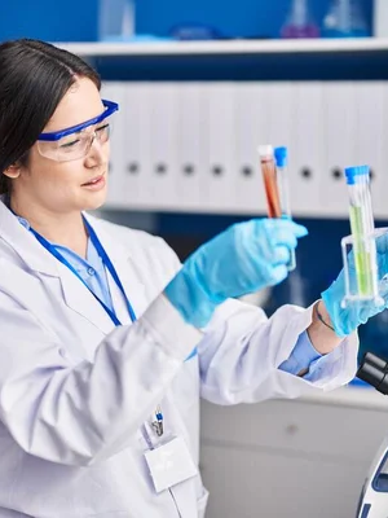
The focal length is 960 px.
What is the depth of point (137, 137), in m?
2.539
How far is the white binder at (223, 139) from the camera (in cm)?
246.3
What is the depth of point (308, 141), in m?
2.387
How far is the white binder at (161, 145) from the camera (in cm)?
251.6
